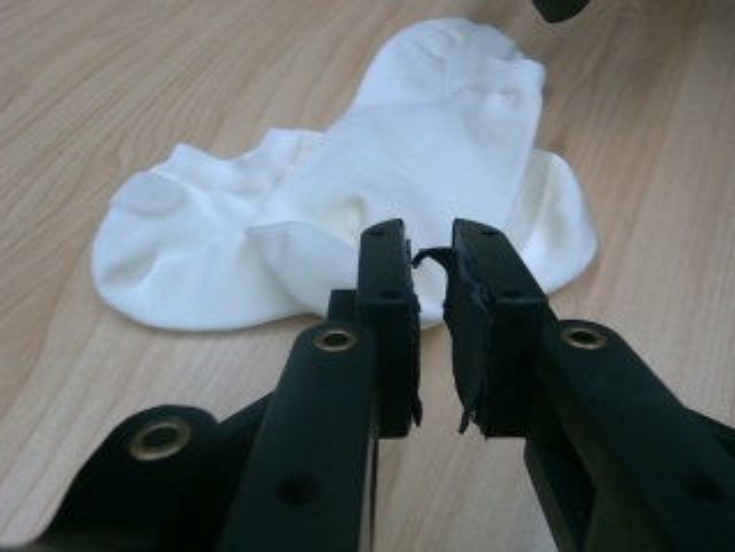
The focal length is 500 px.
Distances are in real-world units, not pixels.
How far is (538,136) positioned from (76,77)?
0.213 meters

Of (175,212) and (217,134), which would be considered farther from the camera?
(217,134)

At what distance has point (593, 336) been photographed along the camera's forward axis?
73 mm

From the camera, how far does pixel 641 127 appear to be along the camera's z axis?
207 millimetres

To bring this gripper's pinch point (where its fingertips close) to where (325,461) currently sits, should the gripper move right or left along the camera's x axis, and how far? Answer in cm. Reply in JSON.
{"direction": "left", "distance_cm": 2.1}

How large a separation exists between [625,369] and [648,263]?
0.123 metres

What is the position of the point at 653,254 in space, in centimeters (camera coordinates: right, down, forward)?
(10.2, -0.8, 17.1)

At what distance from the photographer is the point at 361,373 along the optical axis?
0.223 ft

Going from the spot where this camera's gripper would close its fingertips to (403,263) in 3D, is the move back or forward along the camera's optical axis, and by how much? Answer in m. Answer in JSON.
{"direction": "back", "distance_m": 0.018}

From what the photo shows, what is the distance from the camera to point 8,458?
0.471ft

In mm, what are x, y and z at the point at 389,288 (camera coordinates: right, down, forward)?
(4, 2, 85)

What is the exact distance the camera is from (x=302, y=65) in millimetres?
237

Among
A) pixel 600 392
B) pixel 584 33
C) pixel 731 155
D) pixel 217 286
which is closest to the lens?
pixel 600 392

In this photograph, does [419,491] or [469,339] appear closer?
[469,339]

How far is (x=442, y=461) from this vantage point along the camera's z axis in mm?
137

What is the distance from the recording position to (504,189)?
179 mm

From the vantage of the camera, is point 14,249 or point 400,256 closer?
point 400,256

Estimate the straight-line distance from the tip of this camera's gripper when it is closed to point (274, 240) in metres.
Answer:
0.069

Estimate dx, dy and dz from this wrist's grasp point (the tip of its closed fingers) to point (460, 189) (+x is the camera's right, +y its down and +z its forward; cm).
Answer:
(1.7, -3.8, 6.7)

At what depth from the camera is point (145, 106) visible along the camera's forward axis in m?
0.225

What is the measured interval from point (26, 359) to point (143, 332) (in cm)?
3.6

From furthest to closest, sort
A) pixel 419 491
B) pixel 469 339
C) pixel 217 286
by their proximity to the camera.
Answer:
pixel 217 286 → pixel 419 491 → pixel 469 339

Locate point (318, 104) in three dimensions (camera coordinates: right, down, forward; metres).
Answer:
(-0.022, -0.076, 0.222)

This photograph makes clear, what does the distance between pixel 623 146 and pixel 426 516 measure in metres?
0.165

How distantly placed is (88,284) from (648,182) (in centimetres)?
21.0

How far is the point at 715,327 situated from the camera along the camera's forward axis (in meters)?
0.155

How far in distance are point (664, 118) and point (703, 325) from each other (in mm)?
102
